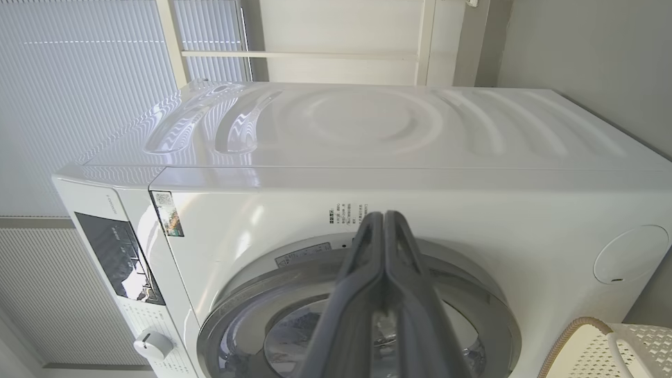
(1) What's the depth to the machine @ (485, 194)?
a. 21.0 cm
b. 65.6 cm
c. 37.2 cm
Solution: c. 37.2 cm
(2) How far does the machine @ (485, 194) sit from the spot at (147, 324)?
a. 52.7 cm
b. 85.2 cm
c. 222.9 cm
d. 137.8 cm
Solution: a. 52.7 cm
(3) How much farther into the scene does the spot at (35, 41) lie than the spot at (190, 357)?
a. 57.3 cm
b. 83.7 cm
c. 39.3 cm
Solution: a. 57.3 cm
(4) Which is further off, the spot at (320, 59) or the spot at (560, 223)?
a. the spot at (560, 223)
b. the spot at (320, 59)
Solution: b. the spot at (320, 59)
